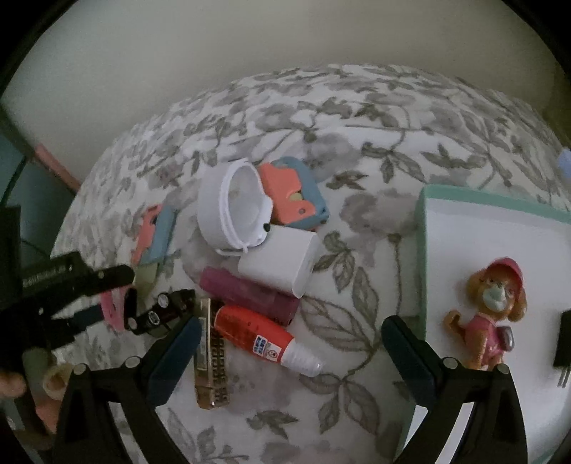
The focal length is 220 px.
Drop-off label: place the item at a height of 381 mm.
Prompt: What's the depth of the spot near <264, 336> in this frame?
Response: The distance from the camera to the spot near <264, 336> is 5.0 in.

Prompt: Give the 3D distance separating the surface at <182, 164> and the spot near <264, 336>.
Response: The Euclidean distance from the surface at <182, 164> to the spot near <264, 336> measures 9.8 in.

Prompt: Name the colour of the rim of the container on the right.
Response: Mint green

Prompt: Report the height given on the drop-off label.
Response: The label gives a height of 381 mm.

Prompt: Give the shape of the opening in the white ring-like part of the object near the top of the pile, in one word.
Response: Round

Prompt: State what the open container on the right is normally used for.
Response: It is normally used for holding or storing things.

